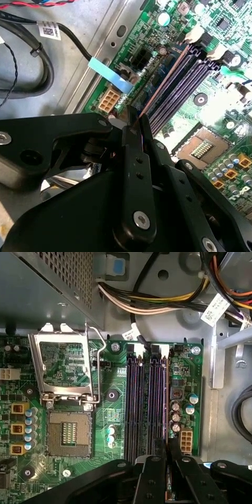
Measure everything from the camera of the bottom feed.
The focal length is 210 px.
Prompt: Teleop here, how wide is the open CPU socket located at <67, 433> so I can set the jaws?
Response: 4 cm

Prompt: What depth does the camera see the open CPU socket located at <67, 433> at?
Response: 19 cm

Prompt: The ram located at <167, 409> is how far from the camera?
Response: 18 cm

